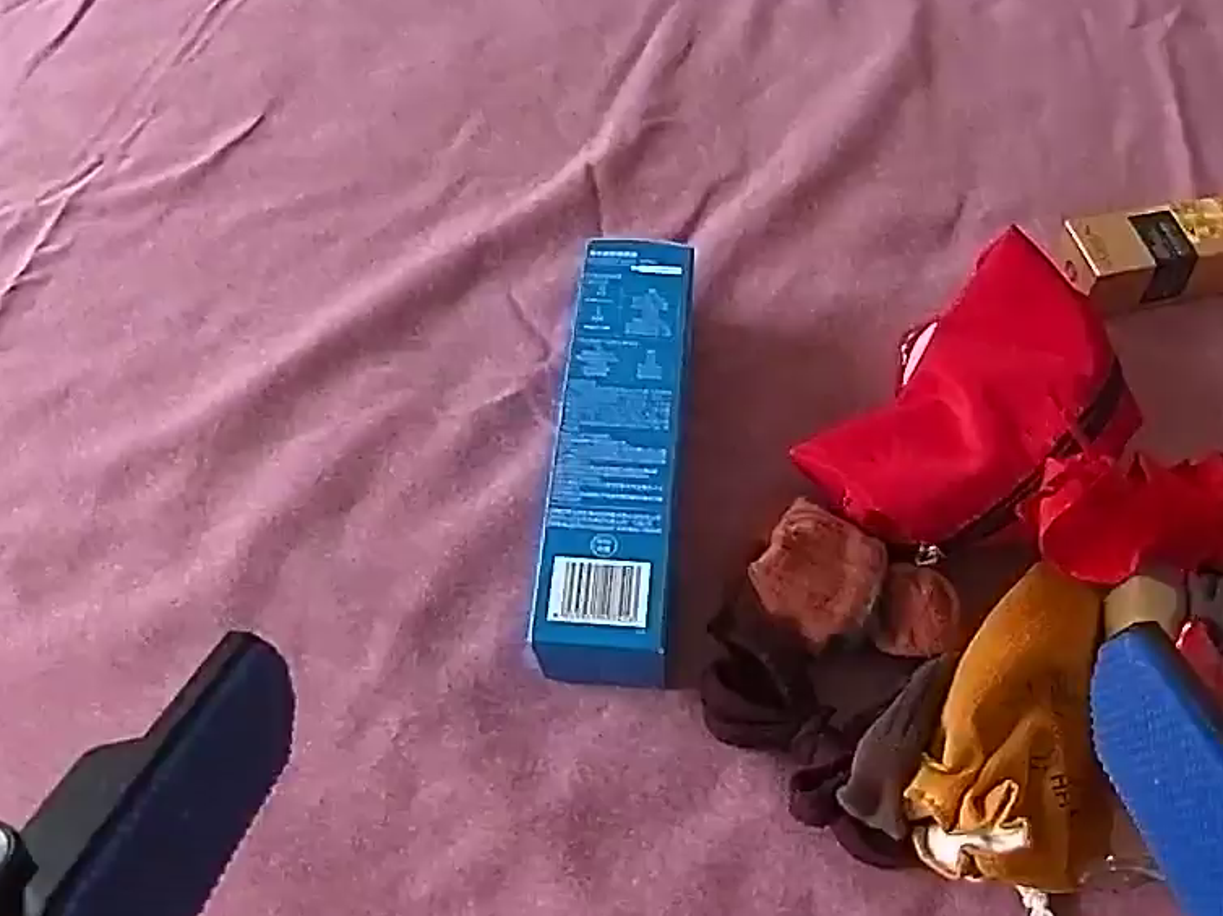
- teleop here, will the blue nasal spray box at (610, 496) fit between the pads at 2.2 centimetres open?
A: No B: Yes
- A
- In this picture, how far from the camera is the blue nasal spray box at (610, 496)?
A: 34.8 centimetres B: 21.3 centimetres
- A
- How far is the blue nasal spray box at (610, 496) located from the red pouch at (1016, 380)?
A: 16.0 centimetres B: 33.3 centimetres
- A
